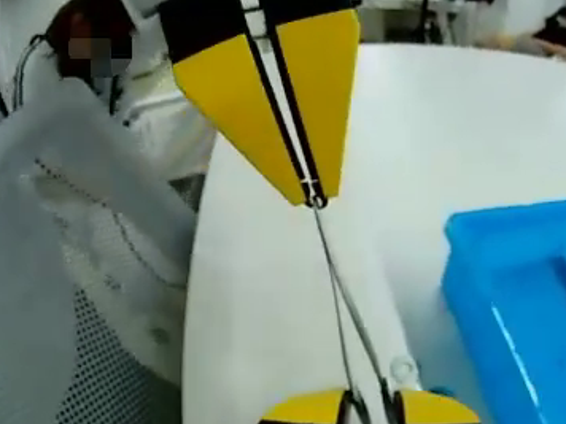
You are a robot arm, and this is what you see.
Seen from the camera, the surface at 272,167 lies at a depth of 8.3 cm.
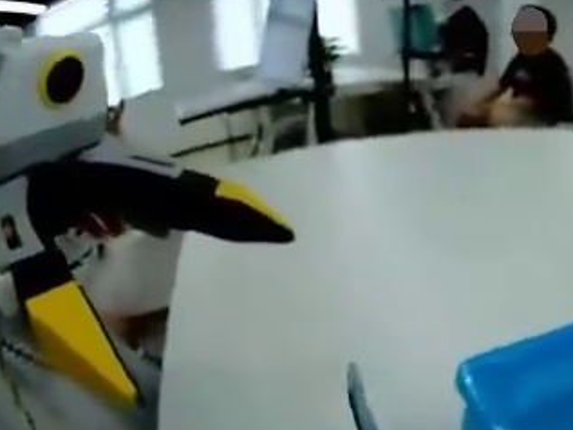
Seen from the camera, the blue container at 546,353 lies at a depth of 13.8 cm.
